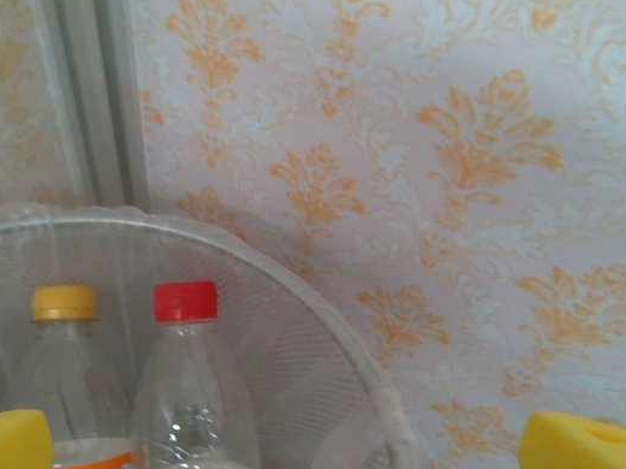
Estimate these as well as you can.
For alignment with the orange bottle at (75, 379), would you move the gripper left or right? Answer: Left.
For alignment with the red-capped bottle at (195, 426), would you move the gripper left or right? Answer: Left.
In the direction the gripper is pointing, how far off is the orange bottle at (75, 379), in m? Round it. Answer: I'd say 0.11 meters.
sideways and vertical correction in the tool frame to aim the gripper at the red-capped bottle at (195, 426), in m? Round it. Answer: Shift 0.04 meters to the left and 0.09 meters down.
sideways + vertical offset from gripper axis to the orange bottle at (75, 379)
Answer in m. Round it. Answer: The sideways and vertical offset from the gripper's axis to the orange bottle at (75, 379) is 0.10 meters to the left and 0.08 meters down.
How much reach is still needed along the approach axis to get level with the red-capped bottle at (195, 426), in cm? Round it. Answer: It's 9 centimeters.
